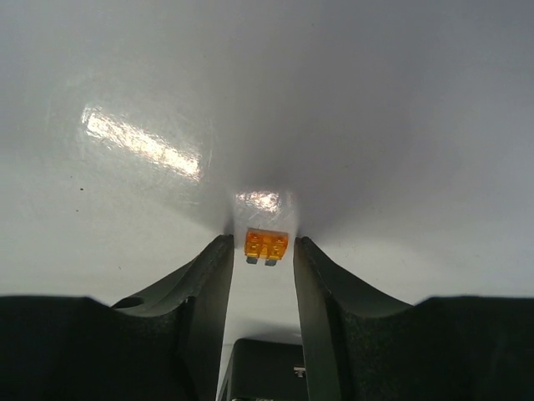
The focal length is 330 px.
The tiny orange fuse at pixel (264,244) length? 19mm
